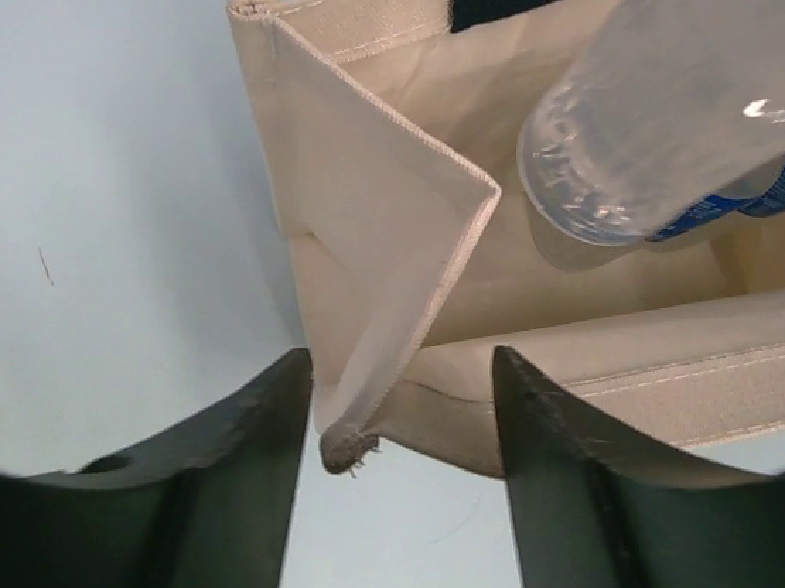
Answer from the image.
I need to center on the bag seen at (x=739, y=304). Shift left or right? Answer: Hmm, right.
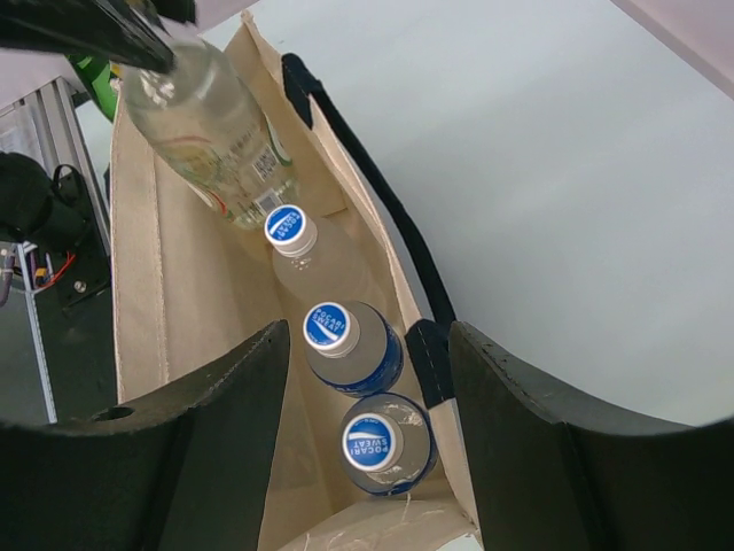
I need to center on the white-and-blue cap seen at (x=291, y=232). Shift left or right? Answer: Hmm, left.
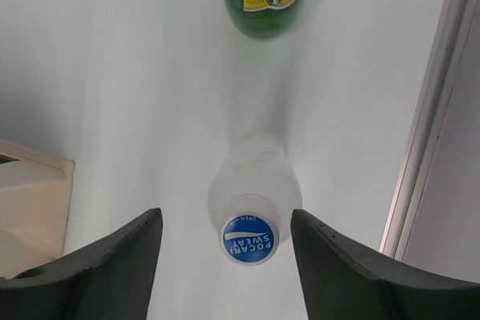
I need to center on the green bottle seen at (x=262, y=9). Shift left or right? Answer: Hmm, right.
